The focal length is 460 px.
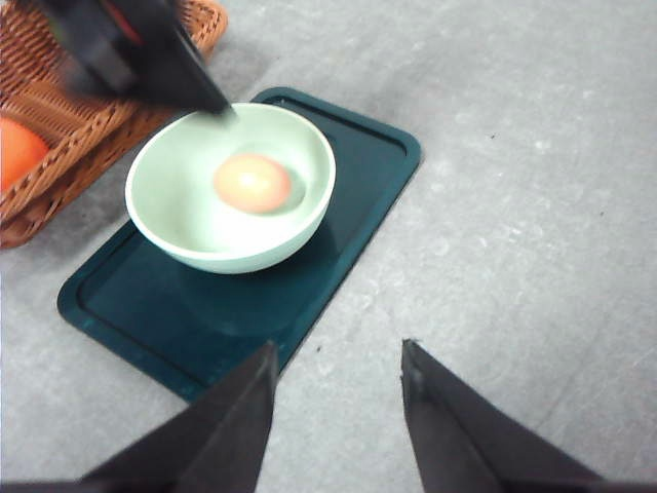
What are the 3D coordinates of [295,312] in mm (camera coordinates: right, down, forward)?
(-28, 45, 310)

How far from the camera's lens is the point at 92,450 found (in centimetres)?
26.9

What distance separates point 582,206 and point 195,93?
291 mm

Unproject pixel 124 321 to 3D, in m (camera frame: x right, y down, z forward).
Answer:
(-0.141, 0.051, 0.309)

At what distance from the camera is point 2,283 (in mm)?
330

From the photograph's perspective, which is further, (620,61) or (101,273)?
(620,61)

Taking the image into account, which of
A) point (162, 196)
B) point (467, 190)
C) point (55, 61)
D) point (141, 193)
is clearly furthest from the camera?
point (55, 61)

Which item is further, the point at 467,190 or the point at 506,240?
the point at 467,190

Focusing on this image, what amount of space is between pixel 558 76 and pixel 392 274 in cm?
27.3

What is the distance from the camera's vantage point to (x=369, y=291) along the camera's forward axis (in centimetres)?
32.3

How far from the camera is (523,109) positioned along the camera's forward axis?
0.42 metres

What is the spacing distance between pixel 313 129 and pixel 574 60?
30.4cm

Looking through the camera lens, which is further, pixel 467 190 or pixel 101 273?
pixel 467 190

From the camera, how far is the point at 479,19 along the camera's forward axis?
19.54 inches

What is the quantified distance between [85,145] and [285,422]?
23.0 centimetres

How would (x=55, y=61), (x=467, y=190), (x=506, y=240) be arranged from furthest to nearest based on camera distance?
(x=55, y=61) → (x=467, y=190) → (x=506, y=240)

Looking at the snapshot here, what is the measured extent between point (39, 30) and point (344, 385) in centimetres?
41.6

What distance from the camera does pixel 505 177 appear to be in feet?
1.24

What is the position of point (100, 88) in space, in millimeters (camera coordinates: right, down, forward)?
(-125, -83, 246)

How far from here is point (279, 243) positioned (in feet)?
0.89

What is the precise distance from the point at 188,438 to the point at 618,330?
1.012ft

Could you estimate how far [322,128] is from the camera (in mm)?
406

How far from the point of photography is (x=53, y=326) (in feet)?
1.02
